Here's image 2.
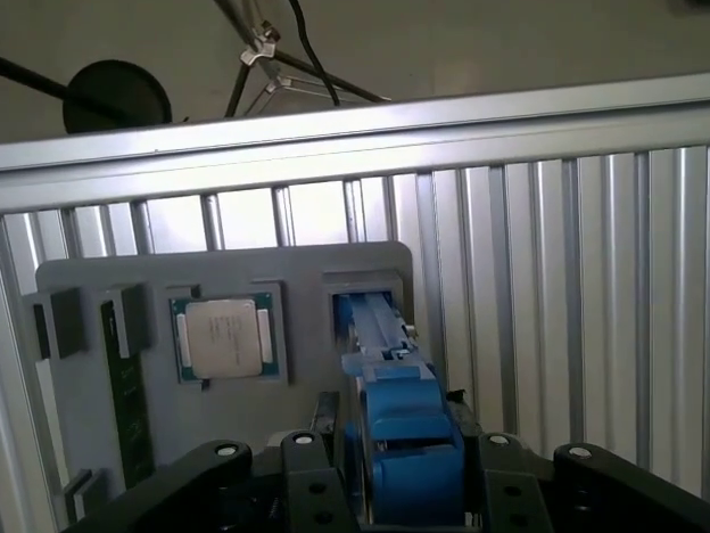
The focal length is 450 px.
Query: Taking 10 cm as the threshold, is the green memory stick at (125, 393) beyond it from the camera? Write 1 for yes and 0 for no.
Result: 1
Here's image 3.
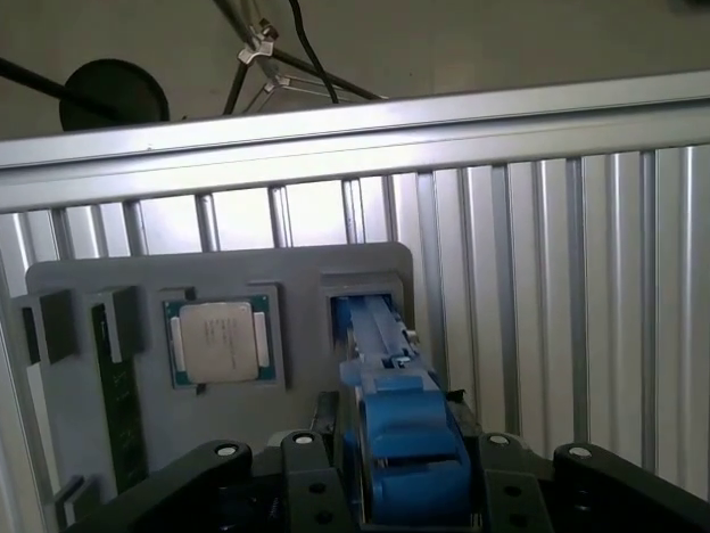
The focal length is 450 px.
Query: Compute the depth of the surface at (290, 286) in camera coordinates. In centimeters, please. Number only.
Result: 23.8
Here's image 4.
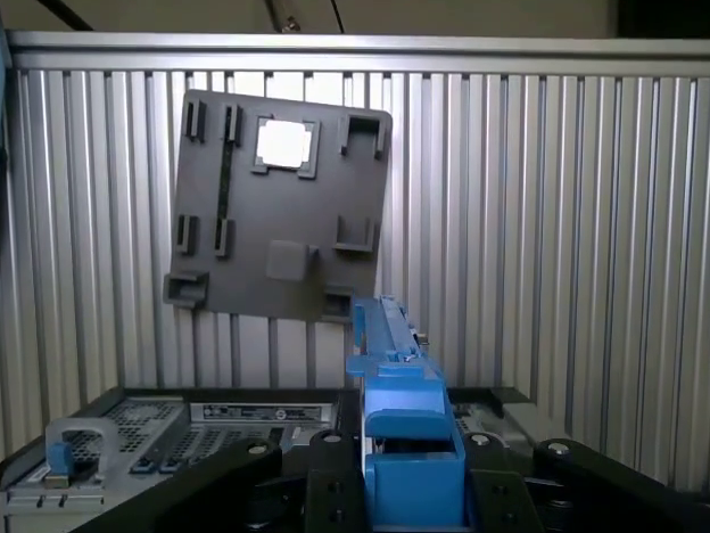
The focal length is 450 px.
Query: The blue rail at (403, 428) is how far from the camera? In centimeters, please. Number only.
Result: 9.8
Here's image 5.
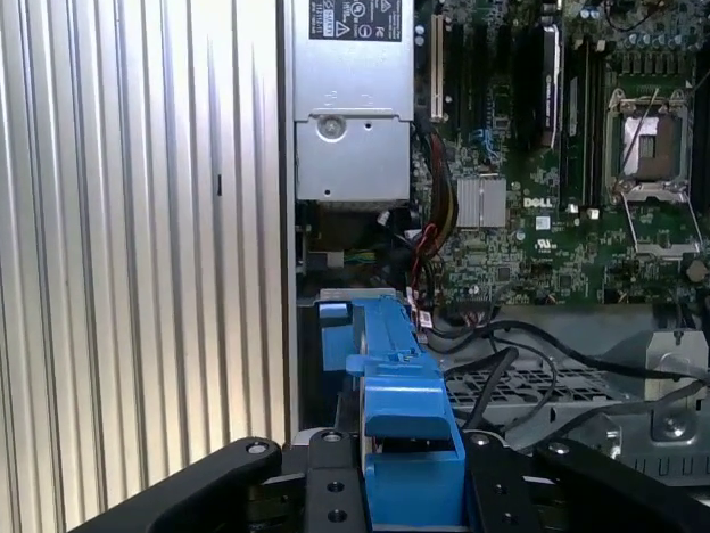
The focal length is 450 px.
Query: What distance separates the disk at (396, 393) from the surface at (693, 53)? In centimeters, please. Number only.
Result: 47.0
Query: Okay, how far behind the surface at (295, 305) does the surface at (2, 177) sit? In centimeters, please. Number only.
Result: 15.3
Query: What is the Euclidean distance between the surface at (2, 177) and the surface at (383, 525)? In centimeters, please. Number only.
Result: 46.6
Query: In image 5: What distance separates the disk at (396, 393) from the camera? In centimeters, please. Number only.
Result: 10.2
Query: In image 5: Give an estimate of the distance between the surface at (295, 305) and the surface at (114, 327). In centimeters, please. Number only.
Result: 25.6
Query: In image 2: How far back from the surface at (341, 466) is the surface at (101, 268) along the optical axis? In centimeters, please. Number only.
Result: 14.1
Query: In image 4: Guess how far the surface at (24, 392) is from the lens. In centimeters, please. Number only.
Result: 46.2
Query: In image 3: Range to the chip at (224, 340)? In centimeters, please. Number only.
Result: 22.8
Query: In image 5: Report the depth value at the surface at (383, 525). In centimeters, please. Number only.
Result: 8.8
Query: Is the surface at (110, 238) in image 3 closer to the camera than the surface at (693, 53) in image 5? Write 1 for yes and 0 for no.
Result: 1
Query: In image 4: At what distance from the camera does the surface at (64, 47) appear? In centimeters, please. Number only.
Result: 44.4
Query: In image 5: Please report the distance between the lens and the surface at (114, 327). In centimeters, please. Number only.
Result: 41.1
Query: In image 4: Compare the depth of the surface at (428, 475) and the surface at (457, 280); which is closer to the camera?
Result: surface at (428, 475)
